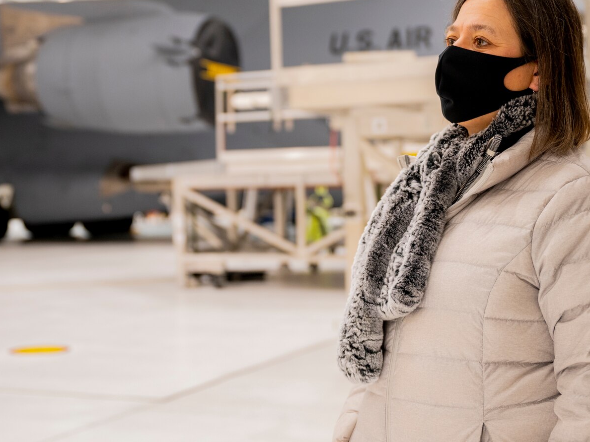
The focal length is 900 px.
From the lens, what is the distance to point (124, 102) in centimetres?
1332

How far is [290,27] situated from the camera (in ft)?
48.1

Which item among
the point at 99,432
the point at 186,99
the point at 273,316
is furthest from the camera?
the point at 186,99

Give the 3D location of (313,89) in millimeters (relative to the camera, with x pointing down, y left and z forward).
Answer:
(-948, -130, 6460)

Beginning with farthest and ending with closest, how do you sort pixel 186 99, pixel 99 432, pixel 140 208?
pixel 140 208 → pixel 186 99 → pixel 99 432

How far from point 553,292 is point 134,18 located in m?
13.3

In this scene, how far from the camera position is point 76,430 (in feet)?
14.0

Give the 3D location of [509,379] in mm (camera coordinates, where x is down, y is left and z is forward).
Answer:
(248, -335, 1410)

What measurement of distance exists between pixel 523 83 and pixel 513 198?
206mm

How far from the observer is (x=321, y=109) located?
21.5 feet

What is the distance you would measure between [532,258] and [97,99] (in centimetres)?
1271

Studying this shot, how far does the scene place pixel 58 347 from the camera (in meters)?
6.58

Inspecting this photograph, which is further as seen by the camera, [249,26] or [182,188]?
[249,26]

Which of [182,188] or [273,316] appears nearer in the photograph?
[273,316]

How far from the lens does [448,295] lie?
146cm

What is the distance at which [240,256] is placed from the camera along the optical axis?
10.1 m

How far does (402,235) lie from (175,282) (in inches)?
376

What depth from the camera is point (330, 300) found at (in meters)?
9.15

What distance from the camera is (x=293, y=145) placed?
1496cm

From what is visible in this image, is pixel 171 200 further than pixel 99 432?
Yes

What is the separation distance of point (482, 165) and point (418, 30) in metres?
12.5

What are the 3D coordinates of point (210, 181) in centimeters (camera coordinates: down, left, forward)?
(-45, 95, 1011)

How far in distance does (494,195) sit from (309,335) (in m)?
5.58
